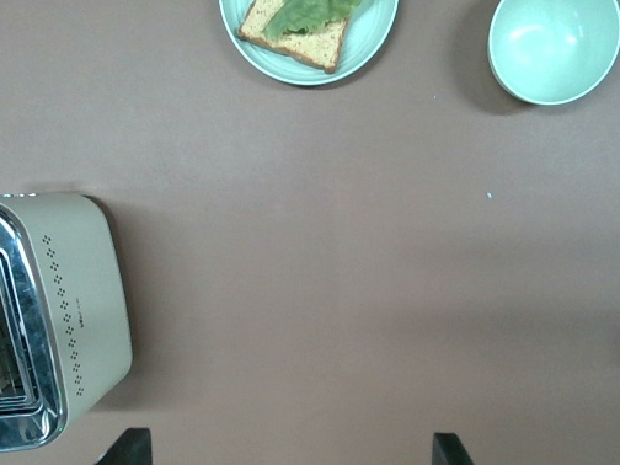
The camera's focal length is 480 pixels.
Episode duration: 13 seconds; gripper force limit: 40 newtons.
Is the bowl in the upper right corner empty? Yes, it is.
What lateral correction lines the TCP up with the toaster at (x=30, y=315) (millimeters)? Left by 262 millimeters.
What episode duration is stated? The stated episode duration is 13 seconds.
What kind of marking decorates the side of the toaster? Small dark floral-like dots
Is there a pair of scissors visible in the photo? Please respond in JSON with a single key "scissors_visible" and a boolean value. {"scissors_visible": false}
